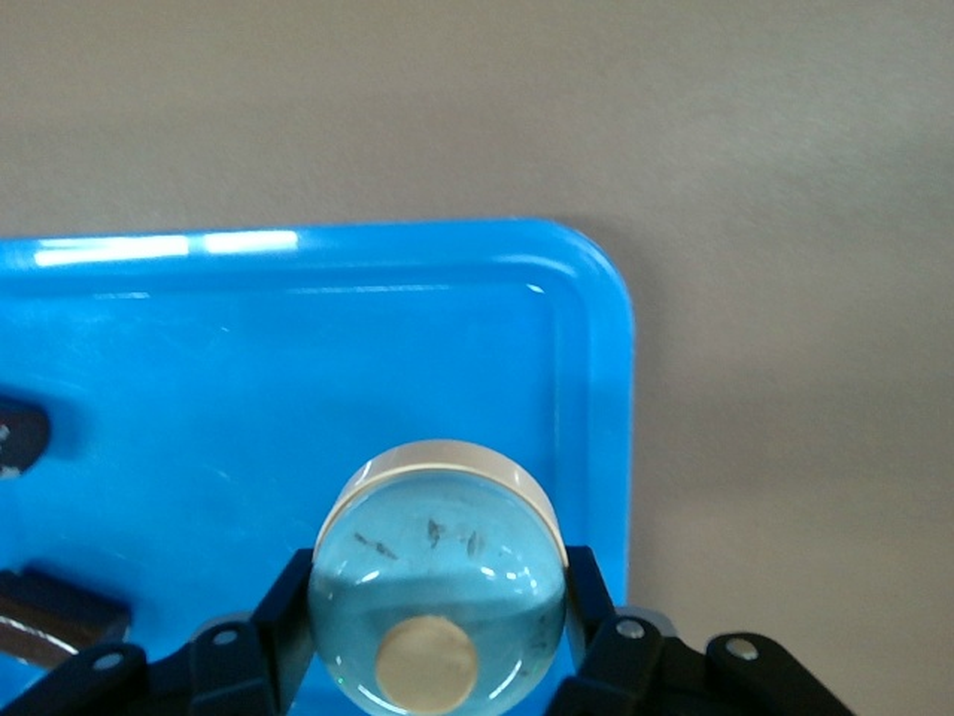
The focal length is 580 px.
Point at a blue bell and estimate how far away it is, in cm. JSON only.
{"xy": [436, 581], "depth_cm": 11.5}
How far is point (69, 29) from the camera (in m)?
0.216
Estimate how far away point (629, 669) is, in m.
0.098
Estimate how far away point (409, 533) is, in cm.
11.8
